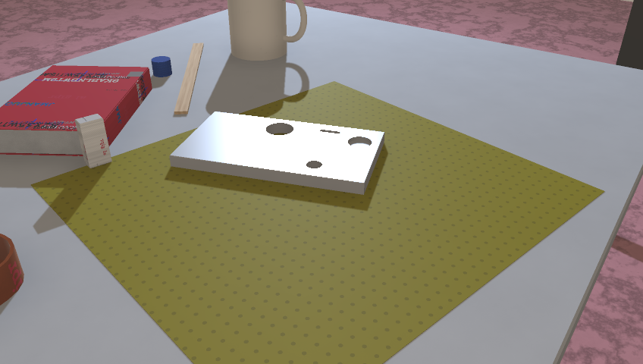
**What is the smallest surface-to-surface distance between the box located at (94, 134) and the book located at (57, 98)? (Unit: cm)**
0.4

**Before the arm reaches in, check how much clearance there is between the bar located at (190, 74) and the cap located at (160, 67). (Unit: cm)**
1.9

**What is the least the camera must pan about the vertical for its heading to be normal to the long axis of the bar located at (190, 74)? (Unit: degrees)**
84

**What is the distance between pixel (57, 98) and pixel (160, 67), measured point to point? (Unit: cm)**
16.8

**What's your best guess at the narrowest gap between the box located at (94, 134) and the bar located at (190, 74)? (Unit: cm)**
11.7

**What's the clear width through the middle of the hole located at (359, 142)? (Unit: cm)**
2.6

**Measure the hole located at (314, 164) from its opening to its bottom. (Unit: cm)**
0.8

